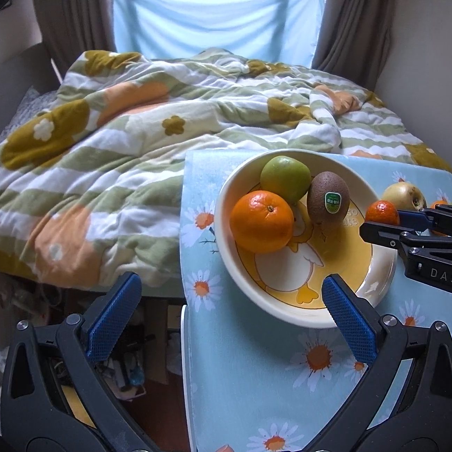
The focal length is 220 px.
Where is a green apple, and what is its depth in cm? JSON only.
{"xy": [285, 178], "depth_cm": 20.1}
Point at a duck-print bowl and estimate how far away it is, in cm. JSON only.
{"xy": [382, 275], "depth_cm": 17.2}
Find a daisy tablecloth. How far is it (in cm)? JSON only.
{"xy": [252, 365], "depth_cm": 15.1}
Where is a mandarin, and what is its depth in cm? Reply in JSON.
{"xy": [381, 211], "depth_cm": 15.5}
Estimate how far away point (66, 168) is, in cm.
44.5
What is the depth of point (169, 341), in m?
0.575
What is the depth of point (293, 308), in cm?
17.0
